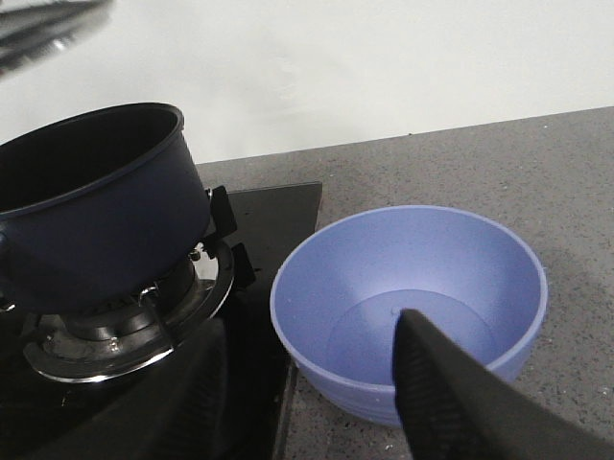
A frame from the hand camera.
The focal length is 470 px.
### Say the depth of the light blue bowl at (422,278). (in centimetres) Digits only.
33.7

### Tell me which of the pot at (97,220) and the surface at (97,93) sits nearer to the lens.
pot at (97,220)

### Which is nearer in depth, the surface at (79,436) or the surface at (358,172)?
surface at (79,436)

### What's the length of the vector from the surface at (79,436) to the pot at (97,220) in centimetres? Digits only.
23.3

### What's the camera's distance to the surface at (51,301) in centimetres? Digits only.
29.8

### Would you say the surface at (144,259) is behind the surface at (434,64), depth-wise, from the camera's view? Write 1 for yes and 0 for no.
0

### is the camera less than 13 centimetres away from the surface at (454,396)
Write 1 for yes and 0 for no.
1

### Please compute the straight-line distance between the light blue bowl at (422,278) and the surface at (97,93). (in centimetres) Digits only.
47.1

